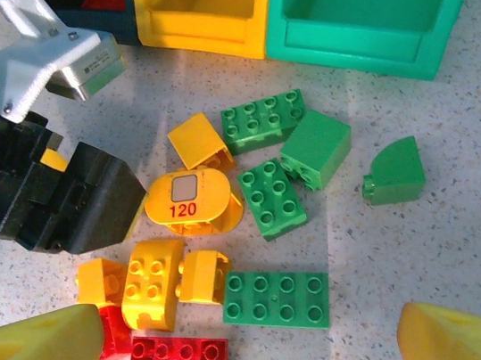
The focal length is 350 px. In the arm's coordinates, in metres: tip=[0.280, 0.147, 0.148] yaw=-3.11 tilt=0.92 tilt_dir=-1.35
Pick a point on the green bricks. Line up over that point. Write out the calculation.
Green bricks: pixel (277, 298)
Spot straight below the gripper: (303, 340)
Error right in the picture ~ -0.011 m
Error up in the picture ~ 0.022 m
Picture right, in the arm's axes = (cos(yaw), sin(yaw)) = (cos(-3.11), sin(-3.11)) = (-1.000, -0.032)
Picture up, in the arm's axes = (-sin(yaw), cos(yaw)) = (0.032, -1.000)
Move = error right * picture right + error up * picture up = -0.011 * (-1.000, -0.032) + 0.022 * (0.032, -1.000) = (0.012, -0.022) m
Target = tip + move = (0.280, 0.147) + (0.012, -0.022) = (0.292, 0.125) m
Distance to move = sqrt(0.012**2 + (-0.022)**2) = 0.025 m
Lined up before moving (within 0.02 m)? 0.025 >= 0.02, so no
